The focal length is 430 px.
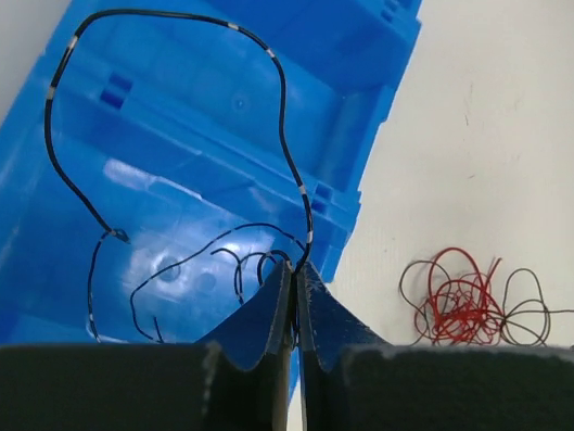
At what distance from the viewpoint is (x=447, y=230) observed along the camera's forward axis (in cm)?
48.5

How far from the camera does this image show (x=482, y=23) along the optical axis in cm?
52.5

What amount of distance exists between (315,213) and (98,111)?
13.8 cm

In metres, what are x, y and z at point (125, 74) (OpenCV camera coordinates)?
(-0.084, -0.073, 0.223)

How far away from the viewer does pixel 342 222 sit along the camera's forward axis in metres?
0.282

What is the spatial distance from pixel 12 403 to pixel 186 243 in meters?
0.318

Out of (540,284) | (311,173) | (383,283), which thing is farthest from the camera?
(540,284)

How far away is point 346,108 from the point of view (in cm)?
40.5

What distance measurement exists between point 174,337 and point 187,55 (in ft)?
0.741

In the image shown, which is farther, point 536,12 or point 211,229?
point 536,12

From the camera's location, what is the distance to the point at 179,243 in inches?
13.42

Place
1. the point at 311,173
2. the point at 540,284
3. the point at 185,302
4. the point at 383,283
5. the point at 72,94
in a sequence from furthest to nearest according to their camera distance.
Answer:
1. the point at 540,284
2. the point at 383,283
3. the point at 311,173
4. the point at 185,302
5. the point at 72,94

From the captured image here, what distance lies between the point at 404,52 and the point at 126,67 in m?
0.213

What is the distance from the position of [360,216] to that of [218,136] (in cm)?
22.0

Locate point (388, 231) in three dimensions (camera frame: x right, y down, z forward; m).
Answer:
(0.107, 0.017, 0.444)

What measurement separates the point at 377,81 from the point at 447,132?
15.8 cm

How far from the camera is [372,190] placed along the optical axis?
0.437 m

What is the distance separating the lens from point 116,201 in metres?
0.319

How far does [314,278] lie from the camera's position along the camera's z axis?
123 millimetres

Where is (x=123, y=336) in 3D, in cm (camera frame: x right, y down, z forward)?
(-12.2, 9.0, 32.0)

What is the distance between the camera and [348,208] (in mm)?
286

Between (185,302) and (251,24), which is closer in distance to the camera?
(185,302)

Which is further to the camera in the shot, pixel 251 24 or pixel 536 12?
pixel 536 12
